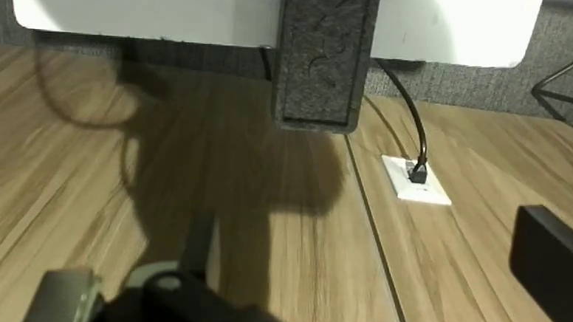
how far apart the white wall socket located at 430,193 and point 6,18
=> 94.8 centimetres
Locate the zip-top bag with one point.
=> no zip-top bag in this image
